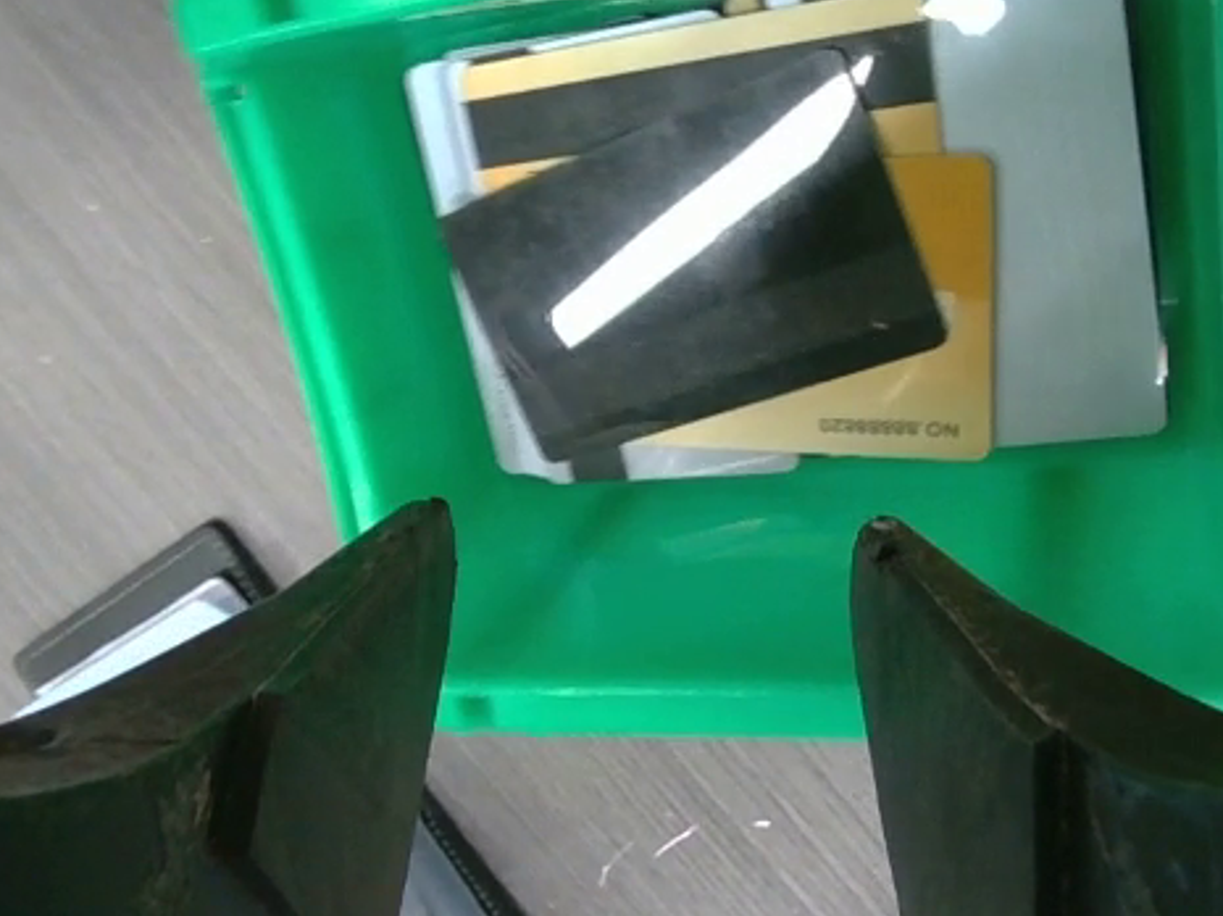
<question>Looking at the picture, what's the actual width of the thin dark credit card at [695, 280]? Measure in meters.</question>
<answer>Just about 0.053m.</answer>
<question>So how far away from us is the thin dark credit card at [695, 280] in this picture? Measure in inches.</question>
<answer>Roughly 8.1in.</answer>
